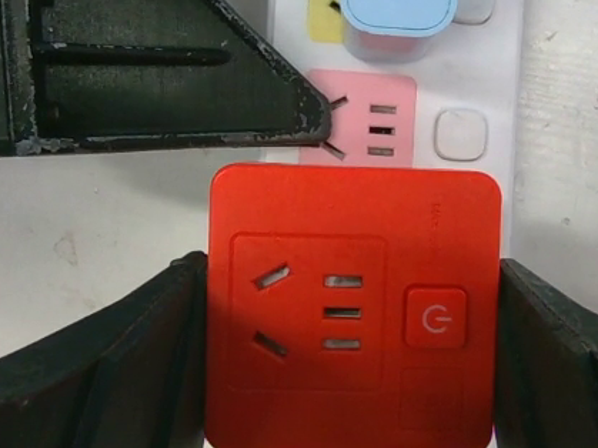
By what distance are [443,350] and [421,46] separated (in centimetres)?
7.4

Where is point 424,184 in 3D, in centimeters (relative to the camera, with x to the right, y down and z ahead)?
(2.5, -0.8, 12.2)

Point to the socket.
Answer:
(504,6)

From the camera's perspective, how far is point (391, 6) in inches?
5.36

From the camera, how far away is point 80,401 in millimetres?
79

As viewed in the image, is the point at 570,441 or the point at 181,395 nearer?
the point at 570,441

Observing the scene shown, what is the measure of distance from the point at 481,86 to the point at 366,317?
8.9 cm

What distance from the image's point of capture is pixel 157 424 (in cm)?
10.6

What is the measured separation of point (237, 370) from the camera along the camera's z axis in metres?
0.13

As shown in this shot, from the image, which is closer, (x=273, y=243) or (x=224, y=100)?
(x=273, y=243)

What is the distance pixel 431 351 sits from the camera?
0.12 meters

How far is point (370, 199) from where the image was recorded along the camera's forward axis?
12.3 cm

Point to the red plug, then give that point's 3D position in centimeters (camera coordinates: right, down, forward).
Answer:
(354,308), at (1.1, 1.7, 12.4)

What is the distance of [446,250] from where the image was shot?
0.399ft

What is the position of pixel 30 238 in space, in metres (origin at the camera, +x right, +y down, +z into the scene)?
(-0.113, 0.006, 0.275)

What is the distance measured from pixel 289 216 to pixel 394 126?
0.07m

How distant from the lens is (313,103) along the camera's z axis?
0.17 meters

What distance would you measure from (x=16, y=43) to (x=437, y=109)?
11.0 centimetres
